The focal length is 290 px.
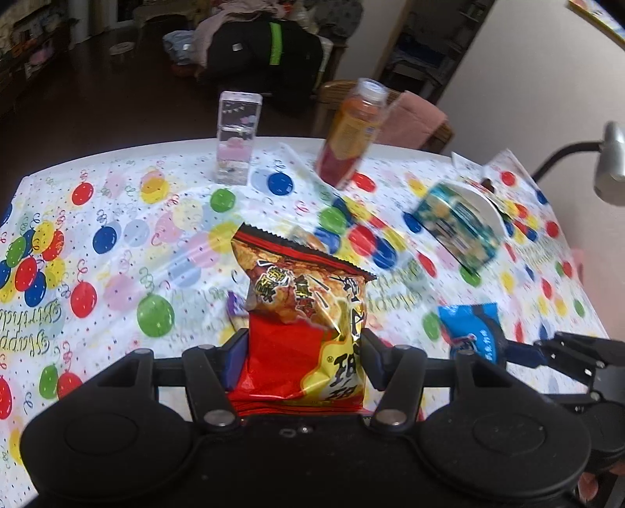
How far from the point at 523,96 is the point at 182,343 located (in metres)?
1.154

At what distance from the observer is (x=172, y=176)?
40.3cm

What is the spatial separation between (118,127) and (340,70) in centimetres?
157.7

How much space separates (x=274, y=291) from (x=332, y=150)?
0.347 metres

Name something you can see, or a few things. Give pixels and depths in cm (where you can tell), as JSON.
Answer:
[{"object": "lamp", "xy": [608, 163]}, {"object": "balloon-print tablecloth", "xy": [117, 242], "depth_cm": 32.7}]

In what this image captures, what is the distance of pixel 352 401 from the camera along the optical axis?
5.01 inches

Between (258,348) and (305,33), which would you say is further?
(305,33)

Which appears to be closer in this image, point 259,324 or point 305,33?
point 259,324

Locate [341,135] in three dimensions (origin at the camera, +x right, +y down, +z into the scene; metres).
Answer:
(0.049, -0.189, 0.390)

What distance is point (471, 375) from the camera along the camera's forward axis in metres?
0.074

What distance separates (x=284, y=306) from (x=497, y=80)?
1158 mm

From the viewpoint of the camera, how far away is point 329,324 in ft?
0.421

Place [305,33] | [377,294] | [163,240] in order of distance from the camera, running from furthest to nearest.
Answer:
[305,33] → [377,294] → [163,240]

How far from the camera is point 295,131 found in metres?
1.695

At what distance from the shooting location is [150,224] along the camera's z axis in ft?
1.161

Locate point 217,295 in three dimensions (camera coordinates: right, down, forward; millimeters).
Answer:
(-105, 35, 332)

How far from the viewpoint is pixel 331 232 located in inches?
16.55

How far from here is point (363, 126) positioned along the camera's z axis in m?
0.369
